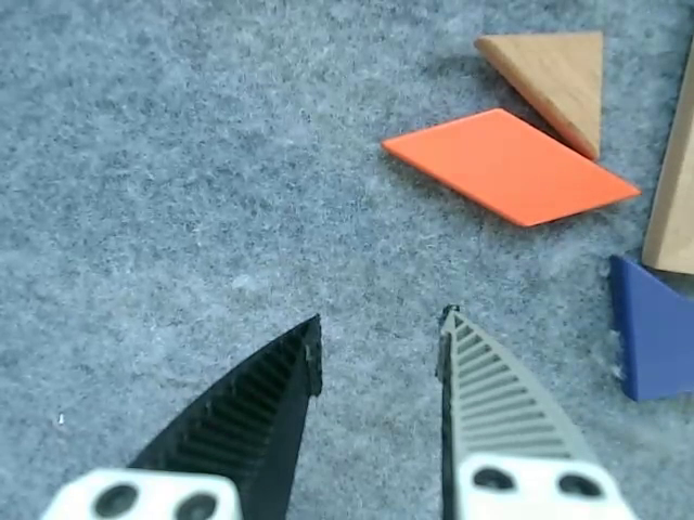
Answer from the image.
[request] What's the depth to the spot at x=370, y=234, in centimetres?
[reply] ~15.3 centimetres
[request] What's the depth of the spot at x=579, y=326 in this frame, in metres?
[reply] ~0.155 metres
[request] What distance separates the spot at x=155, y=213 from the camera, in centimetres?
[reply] ~15.3 centimetres
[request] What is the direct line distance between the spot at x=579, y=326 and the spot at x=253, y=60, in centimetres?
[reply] ~12.9 centimetres
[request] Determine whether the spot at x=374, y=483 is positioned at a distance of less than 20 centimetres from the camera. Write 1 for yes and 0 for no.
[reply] 1
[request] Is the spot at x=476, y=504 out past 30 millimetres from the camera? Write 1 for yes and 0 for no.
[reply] 1
